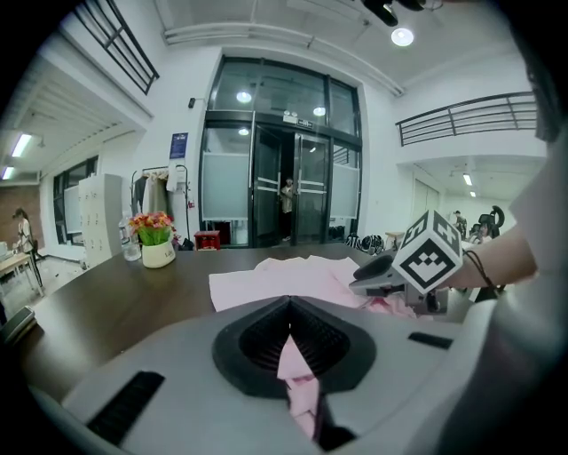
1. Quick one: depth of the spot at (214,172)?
220 centimetres
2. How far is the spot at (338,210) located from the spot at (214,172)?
275 centimetres
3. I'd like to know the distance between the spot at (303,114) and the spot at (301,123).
44 centimetres
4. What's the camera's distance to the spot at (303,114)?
241 centimetres
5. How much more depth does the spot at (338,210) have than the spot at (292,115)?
83 centimetres
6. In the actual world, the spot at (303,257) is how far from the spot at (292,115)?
288 centimetres
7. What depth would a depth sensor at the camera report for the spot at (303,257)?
55 centimetres
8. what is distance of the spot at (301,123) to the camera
228 centimetres
